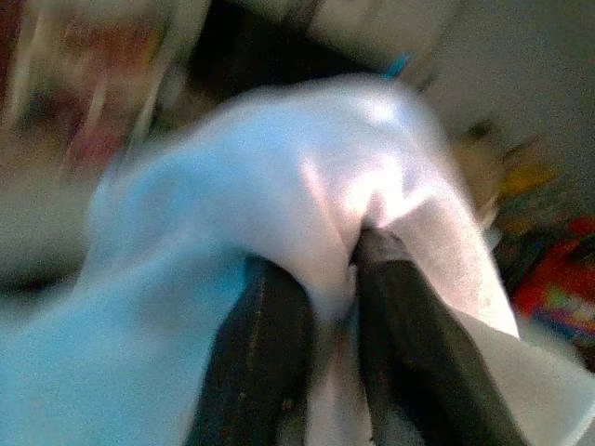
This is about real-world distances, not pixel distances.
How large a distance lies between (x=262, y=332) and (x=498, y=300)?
8.5cm

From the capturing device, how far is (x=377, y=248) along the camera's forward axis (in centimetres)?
7.5

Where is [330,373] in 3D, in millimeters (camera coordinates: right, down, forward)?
(7, 31, 74)

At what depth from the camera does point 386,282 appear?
67mm

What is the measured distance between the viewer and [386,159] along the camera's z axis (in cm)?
9.1

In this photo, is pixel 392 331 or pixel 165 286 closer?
pixel 392 331

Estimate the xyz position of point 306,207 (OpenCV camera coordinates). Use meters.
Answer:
(0.002, -0.002, 0.075)

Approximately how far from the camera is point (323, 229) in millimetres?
74

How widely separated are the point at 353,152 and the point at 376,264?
28mm

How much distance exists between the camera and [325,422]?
7.3 centimetres

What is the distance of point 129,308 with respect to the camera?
8.6 cm

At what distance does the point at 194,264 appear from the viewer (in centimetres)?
8.4

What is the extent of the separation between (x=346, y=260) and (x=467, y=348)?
27 millimetres

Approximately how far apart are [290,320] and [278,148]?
36mm

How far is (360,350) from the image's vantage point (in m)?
0.07

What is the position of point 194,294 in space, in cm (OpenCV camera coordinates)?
(-2.3, 1.7, 8.4)

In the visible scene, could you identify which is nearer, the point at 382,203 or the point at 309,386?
the point at 309,386

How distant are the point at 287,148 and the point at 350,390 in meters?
0.05

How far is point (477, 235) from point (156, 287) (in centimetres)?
9.2

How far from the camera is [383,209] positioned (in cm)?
9.0
